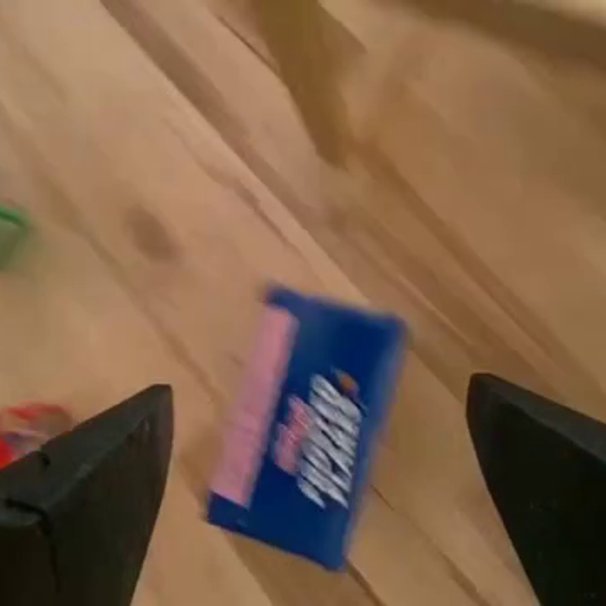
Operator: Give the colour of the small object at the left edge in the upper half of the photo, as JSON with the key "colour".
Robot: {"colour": "green"}
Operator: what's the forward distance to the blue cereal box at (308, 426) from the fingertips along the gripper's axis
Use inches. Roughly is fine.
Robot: 2
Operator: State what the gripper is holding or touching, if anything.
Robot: The gripper isn't holding anything; its jaws are open.
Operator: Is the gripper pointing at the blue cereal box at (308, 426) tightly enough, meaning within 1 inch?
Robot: no
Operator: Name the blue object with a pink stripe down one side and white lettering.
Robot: a snack or candy packet
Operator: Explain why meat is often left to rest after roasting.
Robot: Resting lets the juices settle back through the meat, so less is lost when it is cut.
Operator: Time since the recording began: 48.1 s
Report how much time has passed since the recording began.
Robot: 48.1 s
